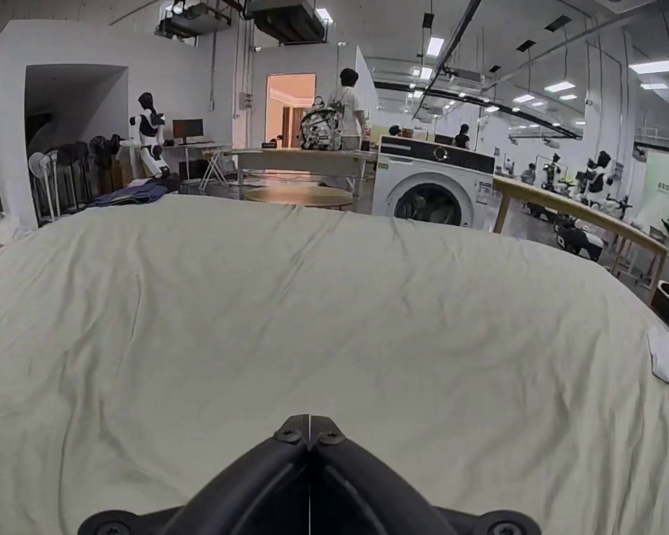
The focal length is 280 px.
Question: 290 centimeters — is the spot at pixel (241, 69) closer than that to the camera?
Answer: Nope

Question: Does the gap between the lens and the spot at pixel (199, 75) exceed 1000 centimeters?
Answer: Nope

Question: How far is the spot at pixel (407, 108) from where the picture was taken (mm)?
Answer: 6885 millimeters, roughly.

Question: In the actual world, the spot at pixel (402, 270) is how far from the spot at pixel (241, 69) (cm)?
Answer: 657.9 centimeters

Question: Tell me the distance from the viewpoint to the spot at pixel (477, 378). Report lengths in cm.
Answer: Roughly 28.2 centimeters.

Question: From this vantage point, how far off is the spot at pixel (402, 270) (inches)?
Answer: About 20.1 inches.

